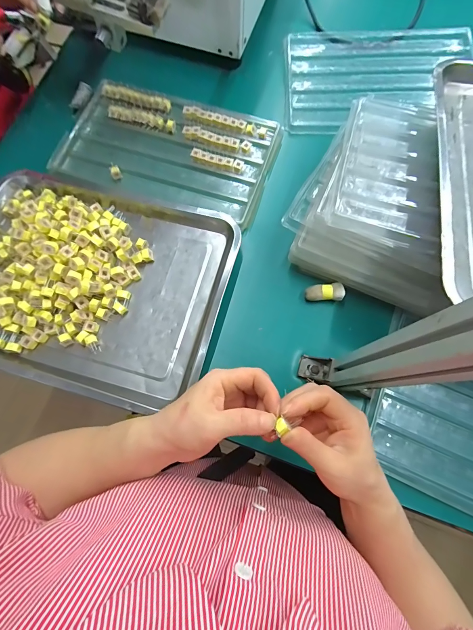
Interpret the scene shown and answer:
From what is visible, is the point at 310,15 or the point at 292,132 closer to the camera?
the point at 292,132

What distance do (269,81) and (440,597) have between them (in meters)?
0.724

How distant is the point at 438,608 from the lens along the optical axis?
24.8 cm

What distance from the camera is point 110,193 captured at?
1.536ft

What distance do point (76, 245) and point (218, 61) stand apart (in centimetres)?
43.3

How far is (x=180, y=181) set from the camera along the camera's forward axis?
47.8cm

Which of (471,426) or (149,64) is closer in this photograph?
(471,426)

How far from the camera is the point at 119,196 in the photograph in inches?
18.39

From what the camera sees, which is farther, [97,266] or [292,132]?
[292,132]

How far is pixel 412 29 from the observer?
0.544m

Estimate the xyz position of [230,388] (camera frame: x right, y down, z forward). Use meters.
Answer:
(-0.005, 0.063, 0.256)

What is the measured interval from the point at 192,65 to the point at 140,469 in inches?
25.94

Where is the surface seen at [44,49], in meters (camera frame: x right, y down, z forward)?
(-0.308, -0.426, 0.479)

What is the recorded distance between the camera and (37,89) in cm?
53.1

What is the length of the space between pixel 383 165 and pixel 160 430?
1.293 ft

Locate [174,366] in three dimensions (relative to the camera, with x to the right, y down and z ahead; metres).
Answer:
(-0.081, 0.066, 0.388)

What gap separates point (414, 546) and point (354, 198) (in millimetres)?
349

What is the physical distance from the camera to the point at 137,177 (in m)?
0.478

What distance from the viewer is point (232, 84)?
1.775ft

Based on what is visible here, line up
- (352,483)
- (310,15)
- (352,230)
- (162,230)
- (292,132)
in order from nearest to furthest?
(352,483), (352,230), (162,230), (292,132), (310,15)

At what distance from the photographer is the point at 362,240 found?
35.6cm

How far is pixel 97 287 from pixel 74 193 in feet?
0.590

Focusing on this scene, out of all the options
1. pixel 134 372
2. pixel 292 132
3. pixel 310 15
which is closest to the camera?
pixel 134 372
